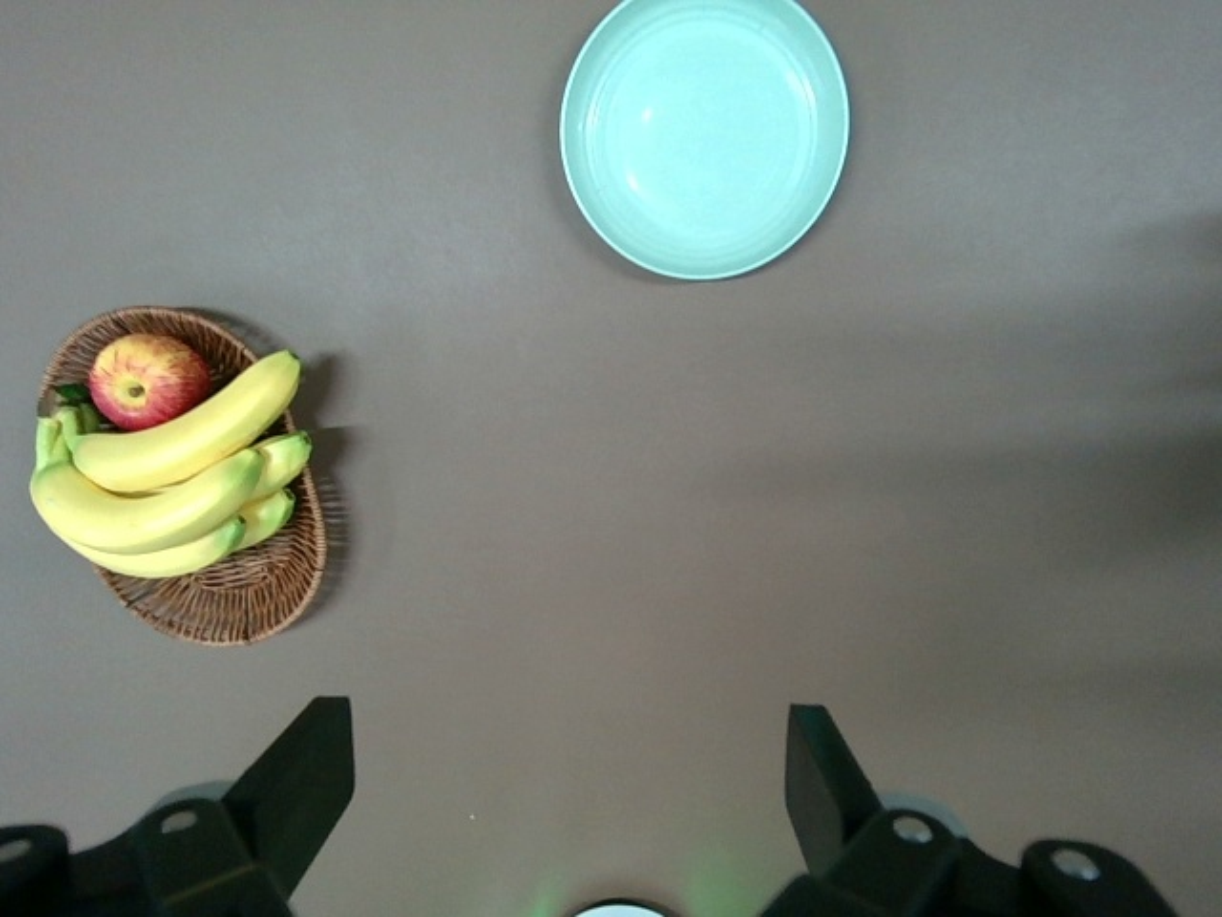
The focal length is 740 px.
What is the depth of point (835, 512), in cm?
59.6
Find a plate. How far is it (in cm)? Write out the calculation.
Pixel: (701, 109)
Edge pixels: (560, 139), (846, 139)
Span in pixels = 846 − 560 = 286 px
Physical span ≈ 19.8 cm
Distance from the camera = focal length × physical span ÷ span in pixels = 740 × 19.8 ÷ 286 = 51.2 cm
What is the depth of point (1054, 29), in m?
0.51
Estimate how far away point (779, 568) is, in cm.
61.0
